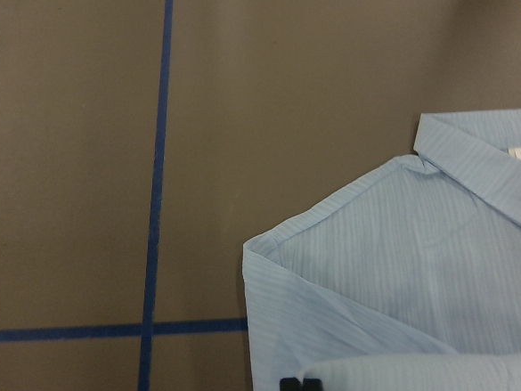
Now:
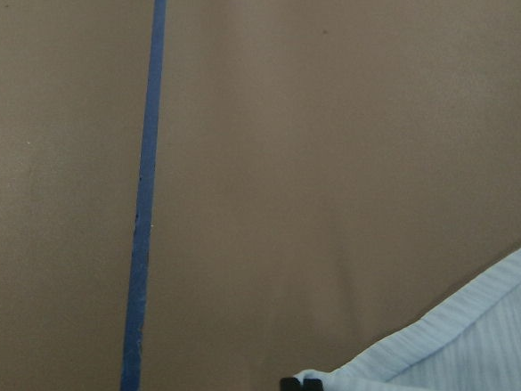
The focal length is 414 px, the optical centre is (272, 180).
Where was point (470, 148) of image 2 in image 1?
[350, 119]
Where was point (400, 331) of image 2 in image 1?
[299, 214]
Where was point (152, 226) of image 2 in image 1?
[165, 158]
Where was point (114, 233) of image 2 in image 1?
[142, 161]
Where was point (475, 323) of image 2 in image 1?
[337, 211]
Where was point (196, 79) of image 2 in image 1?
[191, 69]
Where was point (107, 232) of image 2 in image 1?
[137, 161]
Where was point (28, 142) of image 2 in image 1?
[84, 105]
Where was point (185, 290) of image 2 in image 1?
[184, 193]
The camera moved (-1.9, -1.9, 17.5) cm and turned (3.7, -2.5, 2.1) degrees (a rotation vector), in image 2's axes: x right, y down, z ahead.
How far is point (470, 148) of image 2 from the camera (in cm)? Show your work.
Same point in image 1: (350, 119)
Lens distortion: small
Without the rotation = (350, 119) rotated by (-3.7, 2.5, -2.1) degrees = (366, 143)
Shift in x = 366 - 470 = -104 px
Pixels from centre = 366 - 272 = 94 px
Depth = (focal length * move right - pixels from centre * move ahead) / shift = (414 * (-1.9) - 94 * 17.5) / (-104) = (-786.6 - 1645) / (-104) = -2431.6 / (-104) = 23.4 cm
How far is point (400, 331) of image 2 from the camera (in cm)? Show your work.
Same point in image 1: (299, 214)
Lens distortion: small
Without the rotation = (299, 214) rotated by (-3.7, 2.5, -2.1) degrees = (319, 240)
Shift in y = 240 - 331 = -91 px
Pixels from centre = 240 - 180 = 60 px
Depth = (focal length * move down - pixels from centre * move ahead) / shift = (414 * (-1.9) - 60 * 17.5) / (-91) = (-786.6 - 1050) / (-91) = -1836.6 / (-91) = 20.2 cm
